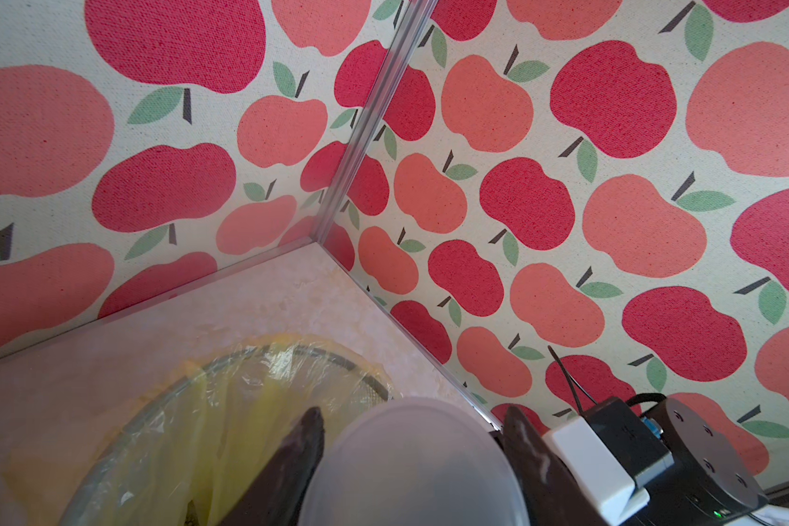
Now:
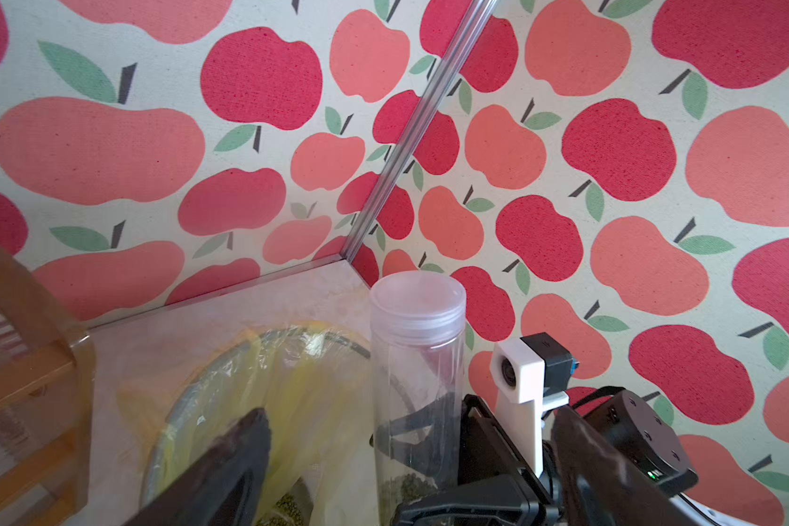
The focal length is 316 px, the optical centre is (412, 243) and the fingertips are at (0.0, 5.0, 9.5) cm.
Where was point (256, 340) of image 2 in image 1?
[198, 375]
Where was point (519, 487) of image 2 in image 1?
out of view
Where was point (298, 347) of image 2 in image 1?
[259, 372]
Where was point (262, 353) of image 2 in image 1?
[211, 389]
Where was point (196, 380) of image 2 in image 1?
[107, 452]
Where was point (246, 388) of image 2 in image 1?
[194, 436]
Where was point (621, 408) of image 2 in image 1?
[669, 428]
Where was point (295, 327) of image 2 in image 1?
[253, 347]
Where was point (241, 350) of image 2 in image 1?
[178, 392]
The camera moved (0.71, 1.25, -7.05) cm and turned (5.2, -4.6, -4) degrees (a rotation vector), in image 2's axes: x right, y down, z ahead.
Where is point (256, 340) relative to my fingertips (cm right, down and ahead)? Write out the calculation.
Match in image 1: (198, 375)
Lens distortion: small
Without the rotation = (198, 375) rotated by (-5.2, 4.6, 4) degrees = (216, 388)
Parallax in y = 388 - 340 = 48 px
Pixels from centre = 388 - 243 = 145 px
Depth = (focal length * move down - pixels from centre * move ahead) / parallax = (316 * 1.25 - 145 * (-7.05)) / 48 = (395 - (-1022.25)) / 48 = 1417.25 / 48 = 29.5 cm
Right of the camera ≈ -14.6 cm
Down from the camera ≈ 8.5 cm
Offset = (right, down, depth) - fingertips = (-14.6, 8.5, 29.5) - (0.0, 5.0, 9.5) = (-14.6, 3.5, 20.0) cm
Would the fingertips close on that exact spot? no
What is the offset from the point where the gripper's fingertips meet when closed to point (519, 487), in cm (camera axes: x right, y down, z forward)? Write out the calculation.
Match in image 1: out of view, so can't triangulate
Estimated depth ≈ 18.5 cm
Right of the camera ≈ 6.3 cm
Down from the camera ≈ 13.4 cm
Offset = (right, down, depth) - fingertips = (6.3, 13.4, 18.5) - (0.0, 5.0, 9.5) = (6.3, 8.4, 9.0) cm
Would the fingertips close on that exact spot? no
